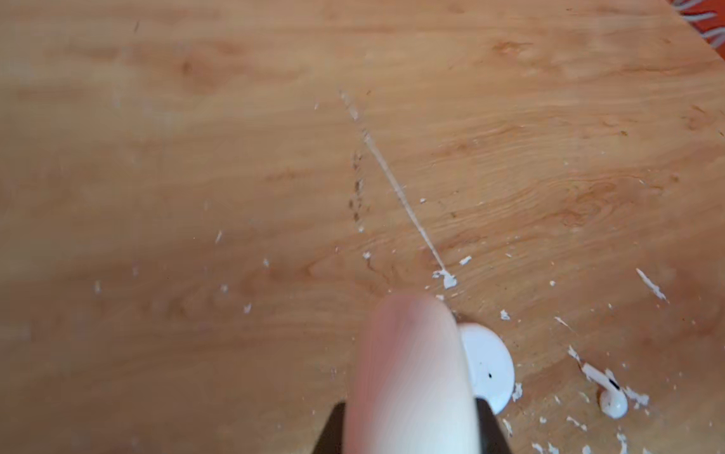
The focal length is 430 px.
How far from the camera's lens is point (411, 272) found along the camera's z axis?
293 mm

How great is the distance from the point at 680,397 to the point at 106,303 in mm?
365

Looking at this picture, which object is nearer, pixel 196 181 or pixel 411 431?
pixel 411 431

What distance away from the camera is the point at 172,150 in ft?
0.989

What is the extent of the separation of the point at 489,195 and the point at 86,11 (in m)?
0.346

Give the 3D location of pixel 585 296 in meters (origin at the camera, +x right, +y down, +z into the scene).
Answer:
(0.167, 0.047, 0.309)

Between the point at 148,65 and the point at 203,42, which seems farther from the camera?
the point at 203,42

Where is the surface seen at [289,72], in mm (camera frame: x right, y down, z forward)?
(-60, -123, 358)

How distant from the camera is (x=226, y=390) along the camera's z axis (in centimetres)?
24.2

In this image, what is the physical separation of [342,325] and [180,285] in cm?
9.6

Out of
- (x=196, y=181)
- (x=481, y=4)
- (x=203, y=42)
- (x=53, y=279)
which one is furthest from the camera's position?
(x=481, y=4)

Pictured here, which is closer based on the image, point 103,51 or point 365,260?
point 365,260

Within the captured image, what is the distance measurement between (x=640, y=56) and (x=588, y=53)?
0.084 meters

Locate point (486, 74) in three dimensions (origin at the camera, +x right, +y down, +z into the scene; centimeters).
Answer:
(12.7, -14.5, 40.9)

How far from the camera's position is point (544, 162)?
1.204ft

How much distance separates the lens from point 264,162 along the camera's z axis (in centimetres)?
31.1

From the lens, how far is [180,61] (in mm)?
339

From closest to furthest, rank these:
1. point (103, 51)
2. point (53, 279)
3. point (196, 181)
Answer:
point (53, 279) → point (196, 181) → point (103, 51)

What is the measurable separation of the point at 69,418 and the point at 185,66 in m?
0.229

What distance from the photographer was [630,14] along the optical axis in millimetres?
537

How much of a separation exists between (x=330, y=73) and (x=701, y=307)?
1.166ft

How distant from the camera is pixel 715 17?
0.586 meters

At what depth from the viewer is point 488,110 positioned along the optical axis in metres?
0.385
